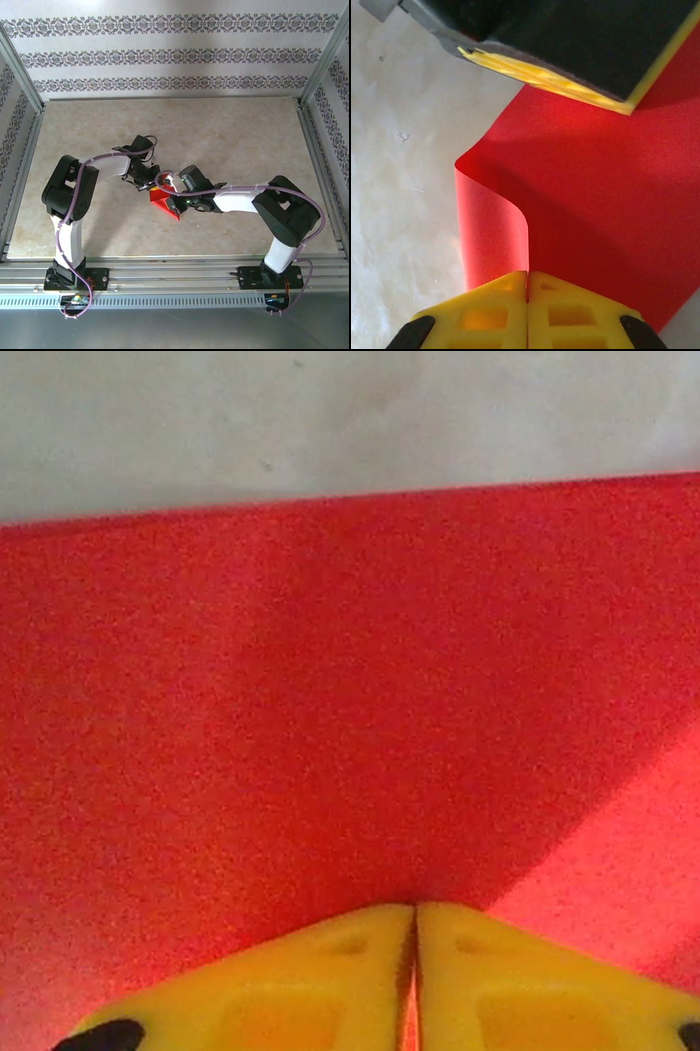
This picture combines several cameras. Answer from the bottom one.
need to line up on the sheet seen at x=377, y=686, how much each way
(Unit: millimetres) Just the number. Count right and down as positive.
(-3, -36)
